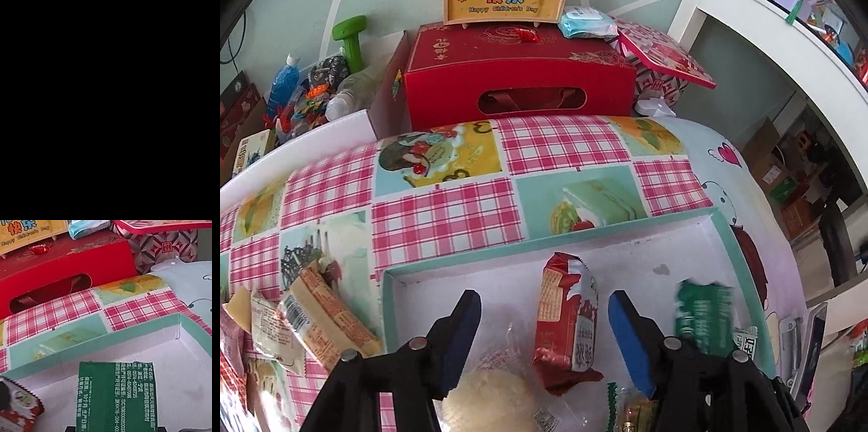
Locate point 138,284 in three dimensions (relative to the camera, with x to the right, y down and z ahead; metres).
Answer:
(0.043, -0.057, 0.304)

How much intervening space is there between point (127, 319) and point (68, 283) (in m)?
0.18

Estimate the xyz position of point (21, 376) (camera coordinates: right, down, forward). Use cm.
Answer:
(-7.9, 4.4, 19.7)

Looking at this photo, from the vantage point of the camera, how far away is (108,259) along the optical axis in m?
0.41

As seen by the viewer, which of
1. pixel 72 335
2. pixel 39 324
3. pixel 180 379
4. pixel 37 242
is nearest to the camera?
pixel 180 379

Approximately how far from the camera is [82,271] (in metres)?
0.40

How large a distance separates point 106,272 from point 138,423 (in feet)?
1.14

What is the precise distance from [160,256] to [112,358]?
36.5 cm

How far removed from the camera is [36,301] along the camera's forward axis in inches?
15.49

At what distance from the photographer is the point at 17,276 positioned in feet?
1.23

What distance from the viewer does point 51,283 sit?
0.40m

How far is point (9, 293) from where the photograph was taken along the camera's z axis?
0.38 m

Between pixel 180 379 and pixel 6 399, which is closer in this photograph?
pixel 6 399

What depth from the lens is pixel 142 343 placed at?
0.21 m

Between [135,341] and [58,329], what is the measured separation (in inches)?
3.86

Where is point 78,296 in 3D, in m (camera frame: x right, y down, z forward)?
(-0.037, -0.040, 0.309)

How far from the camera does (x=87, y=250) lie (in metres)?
0.40

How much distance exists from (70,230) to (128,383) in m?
0.44

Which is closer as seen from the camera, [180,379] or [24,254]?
[180,379]

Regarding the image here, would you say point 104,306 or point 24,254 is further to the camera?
point 24,254

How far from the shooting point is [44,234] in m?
0.49

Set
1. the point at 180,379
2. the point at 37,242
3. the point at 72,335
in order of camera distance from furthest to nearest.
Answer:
1. the point at 37,242
2. the point at 72,335
3. the point at 180,379

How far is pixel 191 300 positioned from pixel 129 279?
98 millimetres
